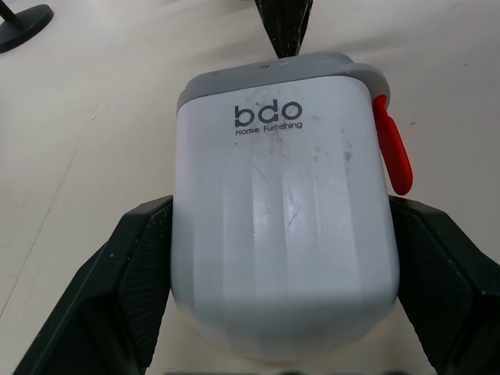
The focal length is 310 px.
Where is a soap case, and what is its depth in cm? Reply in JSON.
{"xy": [284, 211], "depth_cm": 7.6}
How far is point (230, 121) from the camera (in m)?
0.09
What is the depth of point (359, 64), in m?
0.09
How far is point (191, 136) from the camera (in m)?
0.09
